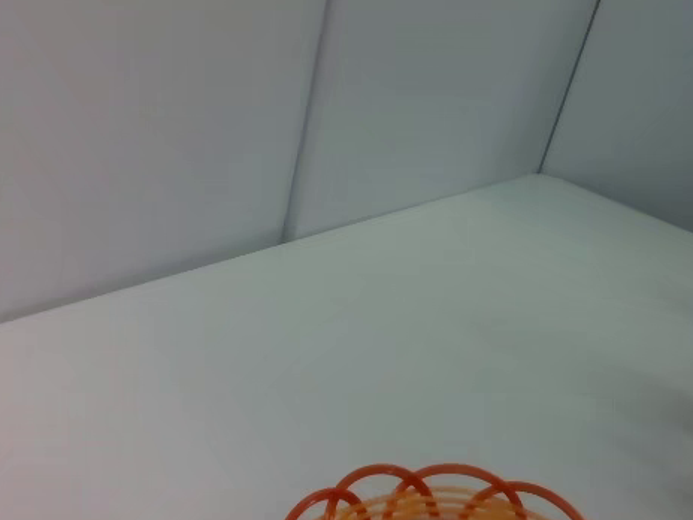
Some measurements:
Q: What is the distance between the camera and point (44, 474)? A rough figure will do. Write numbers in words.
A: Thirty-six centimetres.
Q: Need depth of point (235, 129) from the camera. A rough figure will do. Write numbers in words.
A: Fifty-two centimetres.
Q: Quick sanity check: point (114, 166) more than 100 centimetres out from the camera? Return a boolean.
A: False
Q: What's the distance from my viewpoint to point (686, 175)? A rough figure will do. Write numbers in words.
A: Eighty-two centimetres.
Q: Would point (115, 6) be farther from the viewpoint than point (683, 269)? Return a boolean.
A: False
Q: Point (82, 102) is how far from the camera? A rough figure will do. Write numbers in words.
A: Forty-four centimetres.
